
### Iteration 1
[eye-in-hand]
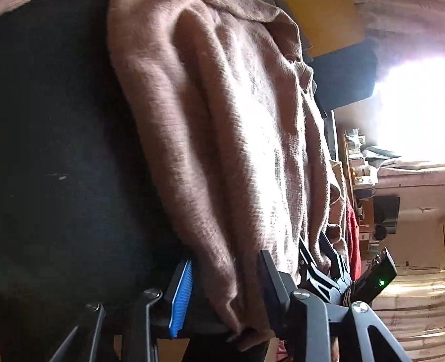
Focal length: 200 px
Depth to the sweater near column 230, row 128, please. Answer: 110 millimetres.

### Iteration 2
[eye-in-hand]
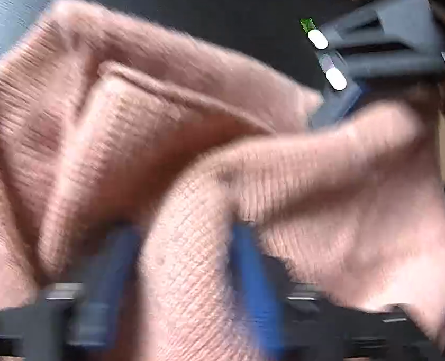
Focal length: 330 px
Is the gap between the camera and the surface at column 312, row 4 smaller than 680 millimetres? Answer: Yes.
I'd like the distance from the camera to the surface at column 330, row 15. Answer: 278 millimetres.
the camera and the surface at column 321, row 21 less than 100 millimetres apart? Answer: No.
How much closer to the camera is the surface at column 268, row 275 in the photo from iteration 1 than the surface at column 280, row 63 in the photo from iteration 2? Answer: 165 millimetres.

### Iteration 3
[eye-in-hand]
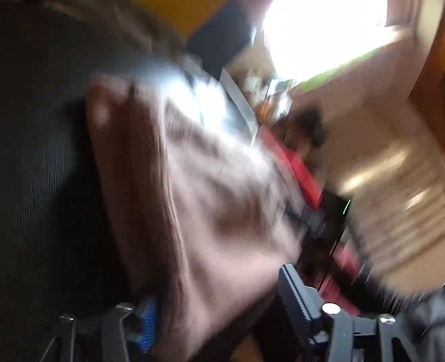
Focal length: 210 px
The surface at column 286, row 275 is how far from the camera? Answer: 98 millimetres.
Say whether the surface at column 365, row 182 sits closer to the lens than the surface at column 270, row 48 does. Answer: No.
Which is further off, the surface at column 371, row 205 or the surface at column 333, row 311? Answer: The surface at column 371, row 205.
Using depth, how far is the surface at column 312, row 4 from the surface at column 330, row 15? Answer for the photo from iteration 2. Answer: 22 millimetres.
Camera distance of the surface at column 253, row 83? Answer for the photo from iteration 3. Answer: 1685 millimetres.
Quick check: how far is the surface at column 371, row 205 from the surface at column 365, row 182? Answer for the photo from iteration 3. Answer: 378 millimetres.
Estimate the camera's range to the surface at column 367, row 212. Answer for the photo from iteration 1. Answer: 1864 millimetres.
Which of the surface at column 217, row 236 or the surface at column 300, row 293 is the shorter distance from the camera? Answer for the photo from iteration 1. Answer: The surface at column 300, row 293.
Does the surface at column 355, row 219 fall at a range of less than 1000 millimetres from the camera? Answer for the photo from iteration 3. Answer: No.
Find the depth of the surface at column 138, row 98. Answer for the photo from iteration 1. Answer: 89 millimetres.
